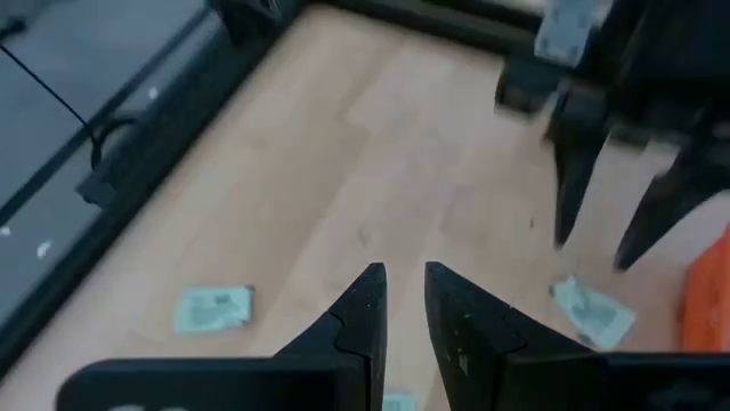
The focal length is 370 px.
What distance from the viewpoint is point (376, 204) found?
343mm

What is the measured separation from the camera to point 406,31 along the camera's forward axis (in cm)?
44.5

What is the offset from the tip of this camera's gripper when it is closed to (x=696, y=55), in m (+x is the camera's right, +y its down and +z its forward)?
(0.149, -0.094, 0.068)

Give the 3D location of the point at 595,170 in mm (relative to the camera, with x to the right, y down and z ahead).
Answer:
(221, -37, 355)

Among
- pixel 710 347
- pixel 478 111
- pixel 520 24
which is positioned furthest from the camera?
pixel 520 24

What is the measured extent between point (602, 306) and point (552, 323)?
1.77 inches

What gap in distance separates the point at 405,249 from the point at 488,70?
0.237 m

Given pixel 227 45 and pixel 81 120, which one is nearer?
pixel 227 45

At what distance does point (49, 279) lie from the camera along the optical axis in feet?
0.980

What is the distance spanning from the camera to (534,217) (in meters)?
0.333

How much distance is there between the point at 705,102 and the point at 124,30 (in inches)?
86.51

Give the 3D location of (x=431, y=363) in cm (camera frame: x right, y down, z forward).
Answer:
(4.9, 11.8, 28.2)

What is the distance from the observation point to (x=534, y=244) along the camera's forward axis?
1.057 ft

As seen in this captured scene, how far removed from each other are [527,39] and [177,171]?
40.3 centimetres

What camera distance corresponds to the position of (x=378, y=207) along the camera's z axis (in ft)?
1.122

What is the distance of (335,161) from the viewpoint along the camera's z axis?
365 millimetres

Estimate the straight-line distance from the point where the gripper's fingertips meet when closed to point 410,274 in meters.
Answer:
0.208

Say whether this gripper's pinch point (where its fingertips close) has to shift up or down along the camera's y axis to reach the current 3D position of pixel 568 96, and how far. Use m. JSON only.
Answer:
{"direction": "up", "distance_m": 0.084}

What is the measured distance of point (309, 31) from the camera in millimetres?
449

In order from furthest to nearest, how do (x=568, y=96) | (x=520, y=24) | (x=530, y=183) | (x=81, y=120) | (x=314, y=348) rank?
(x=81, y=120) → (x=520, y=24) → (x=530, y=183) → (x=568, y=96) → (x=314, y=348)

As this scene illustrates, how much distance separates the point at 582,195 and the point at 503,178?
0.134 meters

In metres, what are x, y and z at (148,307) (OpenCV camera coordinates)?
(-0.183, 0.082, 0.306)

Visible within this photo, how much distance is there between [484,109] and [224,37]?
0.335m

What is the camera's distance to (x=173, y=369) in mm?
35

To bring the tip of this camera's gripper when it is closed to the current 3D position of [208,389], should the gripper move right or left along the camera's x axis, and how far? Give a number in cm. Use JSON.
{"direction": "left", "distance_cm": 2.6}

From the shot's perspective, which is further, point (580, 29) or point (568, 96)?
point (580, 29)
